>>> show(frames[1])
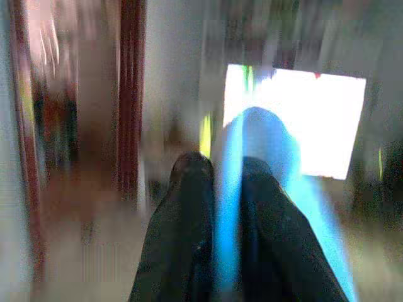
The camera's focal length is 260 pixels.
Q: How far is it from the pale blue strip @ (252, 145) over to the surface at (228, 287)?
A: Approximately 4.8 cm.
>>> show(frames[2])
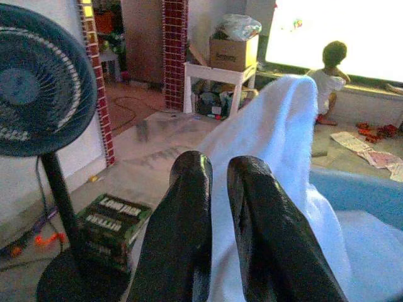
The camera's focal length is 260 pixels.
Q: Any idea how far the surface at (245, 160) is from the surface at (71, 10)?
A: Around 120.4 cm, point to point.
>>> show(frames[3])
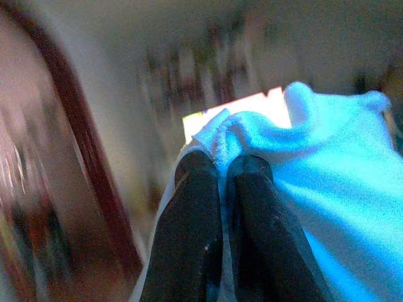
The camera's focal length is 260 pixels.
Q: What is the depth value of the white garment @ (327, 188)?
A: 8.7 cm or so.
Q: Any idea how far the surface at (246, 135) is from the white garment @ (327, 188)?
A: Around 3.3 cm.
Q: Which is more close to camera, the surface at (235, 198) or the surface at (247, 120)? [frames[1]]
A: Looks like the surface at (235, 198).
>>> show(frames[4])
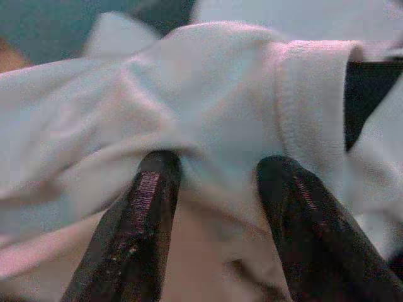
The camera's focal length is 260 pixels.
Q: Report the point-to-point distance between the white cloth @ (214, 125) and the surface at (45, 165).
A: Just about 7.6 cm.
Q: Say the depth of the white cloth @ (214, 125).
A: It's 9.9 cm away.
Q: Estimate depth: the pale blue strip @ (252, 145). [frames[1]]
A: Depth: 9.2 cm.
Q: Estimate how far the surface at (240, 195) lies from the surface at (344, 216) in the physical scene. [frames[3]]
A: Estimated: 3.7 cm.
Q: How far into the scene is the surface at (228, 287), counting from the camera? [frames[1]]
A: It's 6.2 cm away.
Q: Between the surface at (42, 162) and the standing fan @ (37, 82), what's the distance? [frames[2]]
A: About 23.9 cm, straight-line.
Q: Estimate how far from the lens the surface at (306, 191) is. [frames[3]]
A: Its depth is about 8.8 cm.
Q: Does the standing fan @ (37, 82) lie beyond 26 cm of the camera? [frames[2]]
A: Yes.
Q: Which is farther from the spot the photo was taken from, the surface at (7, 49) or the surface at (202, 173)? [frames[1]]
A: The farther one is the surface at (7, 49).
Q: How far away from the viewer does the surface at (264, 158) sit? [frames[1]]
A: Close to 9.1 cm.
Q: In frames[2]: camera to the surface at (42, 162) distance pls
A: Looks like 64.9 cm.
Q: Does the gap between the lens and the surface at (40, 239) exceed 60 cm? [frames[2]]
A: Yes.
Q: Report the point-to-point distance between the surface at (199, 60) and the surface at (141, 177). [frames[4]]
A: Around 5.7 cm, point to point.
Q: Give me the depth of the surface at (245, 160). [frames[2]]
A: The surface at (245, 160) sits about 8.9 cm away.
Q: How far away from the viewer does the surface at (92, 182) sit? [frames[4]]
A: Estimated at 10.7 cm.
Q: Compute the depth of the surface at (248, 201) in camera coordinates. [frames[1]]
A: It's 6.6 cm away.
